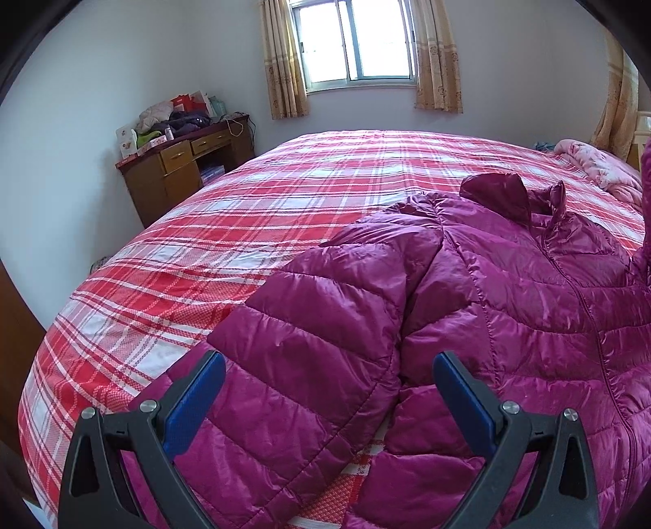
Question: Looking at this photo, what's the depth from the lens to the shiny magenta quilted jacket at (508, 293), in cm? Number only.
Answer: 15.5

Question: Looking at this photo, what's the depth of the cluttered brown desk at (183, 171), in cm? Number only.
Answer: 139.3

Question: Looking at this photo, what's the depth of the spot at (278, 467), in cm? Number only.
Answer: 11.2

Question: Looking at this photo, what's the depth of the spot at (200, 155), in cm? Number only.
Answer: 153.1

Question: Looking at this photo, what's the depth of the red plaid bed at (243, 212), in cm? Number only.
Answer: 41.6

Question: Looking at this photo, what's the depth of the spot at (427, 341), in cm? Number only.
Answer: 14.6

